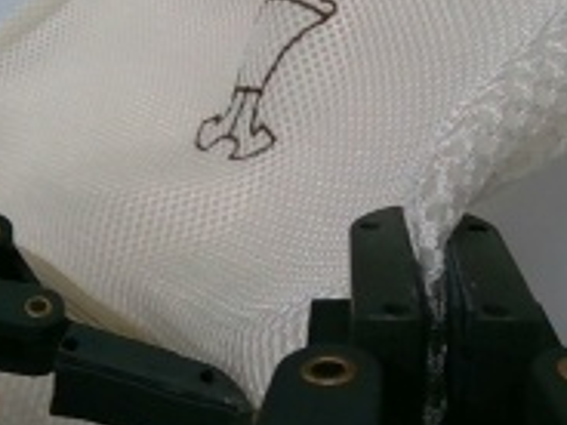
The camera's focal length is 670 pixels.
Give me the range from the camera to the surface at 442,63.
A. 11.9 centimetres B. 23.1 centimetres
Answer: B.
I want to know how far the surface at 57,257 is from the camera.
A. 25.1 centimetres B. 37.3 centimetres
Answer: A.
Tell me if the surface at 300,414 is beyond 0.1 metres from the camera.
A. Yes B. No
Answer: B.
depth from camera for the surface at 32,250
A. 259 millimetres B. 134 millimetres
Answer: A.
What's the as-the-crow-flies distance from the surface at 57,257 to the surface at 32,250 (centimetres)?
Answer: 1.4 centimetres
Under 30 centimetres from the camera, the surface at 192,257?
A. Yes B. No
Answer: A.
